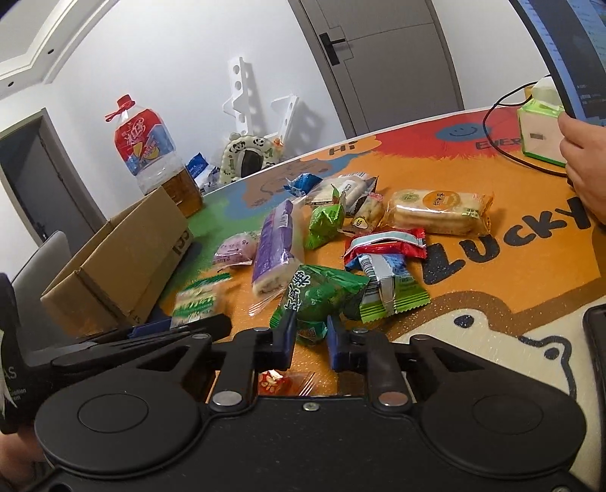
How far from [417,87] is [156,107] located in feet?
6.157

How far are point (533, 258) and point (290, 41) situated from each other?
6.113 ft

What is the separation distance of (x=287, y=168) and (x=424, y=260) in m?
0.376

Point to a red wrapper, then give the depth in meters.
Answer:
(386,242), 0.207 meters

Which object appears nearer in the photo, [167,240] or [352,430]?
[352,430]

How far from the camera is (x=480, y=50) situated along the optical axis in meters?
0.943

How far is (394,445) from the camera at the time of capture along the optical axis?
0.042 m

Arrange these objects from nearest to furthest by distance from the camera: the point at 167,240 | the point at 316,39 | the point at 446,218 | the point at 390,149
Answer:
the point at 446,218
the point at 167,240
the point at 390,149
the point at 316,39

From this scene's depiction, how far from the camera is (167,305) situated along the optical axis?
0.960 ft

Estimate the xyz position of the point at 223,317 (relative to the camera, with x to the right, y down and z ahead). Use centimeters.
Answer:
(-6.0, 4.6, 18.5)

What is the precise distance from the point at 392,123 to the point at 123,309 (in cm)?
186.8

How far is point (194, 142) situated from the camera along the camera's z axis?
190.6 centimetres

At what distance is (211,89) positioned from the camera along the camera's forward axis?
5.426ft

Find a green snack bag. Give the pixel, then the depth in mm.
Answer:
(322,293), 143 mm

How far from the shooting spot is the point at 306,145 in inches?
73.46

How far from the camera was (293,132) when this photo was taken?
1.816 meters

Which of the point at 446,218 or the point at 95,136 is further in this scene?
the point at 95,136

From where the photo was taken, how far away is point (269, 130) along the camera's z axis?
179.5 cm

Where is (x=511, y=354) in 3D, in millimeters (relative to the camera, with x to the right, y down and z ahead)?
(108, 57, 117)
